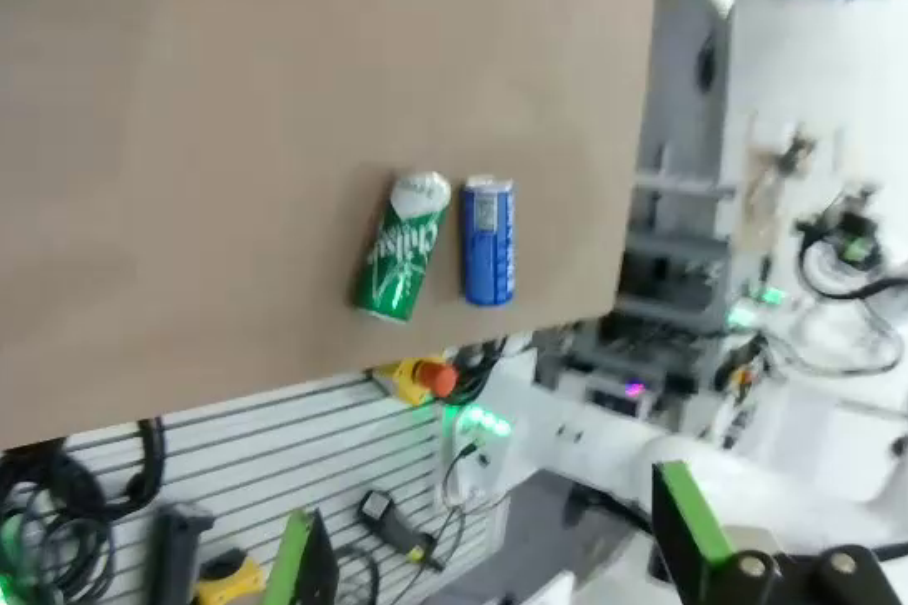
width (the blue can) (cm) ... 5.2
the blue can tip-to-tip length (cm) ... 13.4
